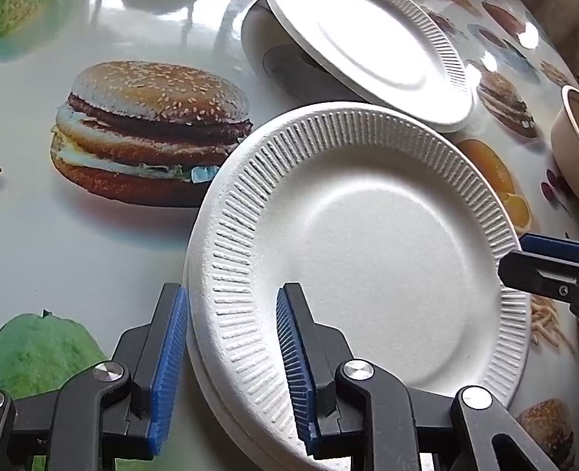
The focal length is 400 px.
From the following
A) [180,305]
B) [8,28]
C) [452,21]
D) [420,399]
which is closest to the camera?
[420,399]

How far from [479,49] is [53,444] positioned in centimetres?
44.6

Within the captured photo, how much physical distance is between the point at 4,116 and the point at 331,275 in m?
0.163

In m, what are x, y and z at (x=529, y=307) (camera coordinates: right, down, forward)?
(0.129, 0.041, 0.182)

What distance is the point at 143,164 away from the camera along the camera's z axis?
160 millimetres

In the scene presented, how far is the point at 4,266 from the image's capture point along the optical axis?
0.120 m

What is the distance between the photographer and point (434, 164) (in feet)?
0.660

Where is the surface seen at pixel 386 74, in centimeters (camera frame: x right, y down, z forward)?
(6.7, -10.5, 24.4)

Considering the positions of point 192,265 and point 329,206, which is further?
point 329,206

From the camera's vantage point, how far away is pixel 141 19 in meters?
0.192

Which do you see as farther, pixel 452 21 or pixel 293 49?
pixel 452 21

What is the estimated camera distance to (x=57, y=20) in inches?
6.67

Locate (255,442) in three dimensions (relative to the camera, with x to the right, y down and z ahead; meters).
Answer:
(-0.009, 0.068, 0.117)

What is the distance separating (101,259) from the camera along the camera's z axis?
0.138 metres

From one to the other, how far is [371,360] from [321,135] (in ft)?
0.329

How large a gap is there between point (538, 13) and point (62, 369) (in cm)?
103.2

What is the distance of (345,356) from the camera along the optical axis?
91 mm

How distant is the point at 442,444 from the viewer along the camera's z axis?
0.073m

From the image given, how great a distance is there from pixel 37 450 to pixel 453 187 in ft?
0.692

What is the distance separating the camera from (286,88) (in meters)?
0.211

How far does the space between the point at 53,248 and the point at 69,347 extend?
3.9cm

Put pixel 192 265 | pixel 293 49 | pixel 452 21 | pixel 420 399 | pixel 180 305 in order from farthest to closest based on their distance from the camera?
pixel 452 21, pixel 293 49, pixel 192 265, pixel 180 305, pixel 420 399

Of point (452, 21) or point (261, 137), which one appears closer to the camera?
point (261, 137)
